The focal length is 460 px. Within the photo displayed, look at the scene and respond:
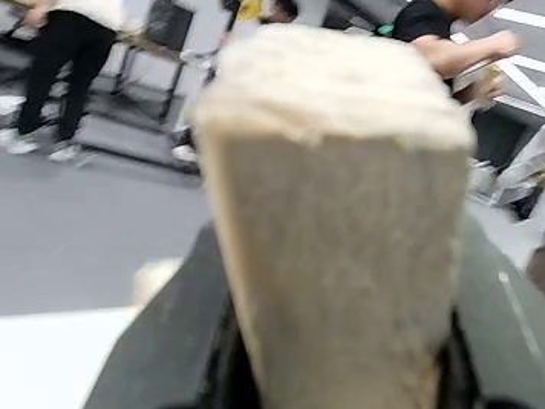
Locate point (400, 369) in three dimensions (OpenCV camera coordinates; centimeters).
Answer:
(1.7, 2.2, 6.0)

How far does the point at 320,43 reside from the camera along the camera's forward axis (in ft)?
0.21

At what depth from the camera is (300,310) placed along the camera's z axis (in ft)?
0.19

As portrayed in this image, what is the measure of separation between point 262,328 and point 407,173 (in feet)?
0.09

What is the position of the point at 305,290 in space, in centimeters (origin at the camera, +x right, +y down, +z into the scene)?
(0.4, 1.0, 5.6)

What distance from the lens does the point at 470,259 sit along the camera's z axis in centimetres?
6.3

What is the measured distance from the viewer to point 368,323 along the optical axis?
0.06 metres

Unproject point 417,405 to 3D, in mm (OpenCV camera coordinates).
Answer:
(20, 27, 63)

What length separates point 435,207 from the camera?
0.05 m

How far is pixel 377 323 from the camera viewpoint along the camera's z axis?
0.189ft

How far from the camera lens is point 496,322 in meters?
0.06

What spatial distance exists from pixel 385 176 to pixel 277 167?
0.038ft

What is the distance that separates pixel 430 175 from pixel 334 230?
0.01 meters

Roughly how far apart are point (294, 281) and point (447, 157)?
23mm

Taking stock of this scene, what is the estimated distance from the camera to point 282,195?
0.168ft

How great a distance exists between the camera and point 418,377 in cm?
6.1
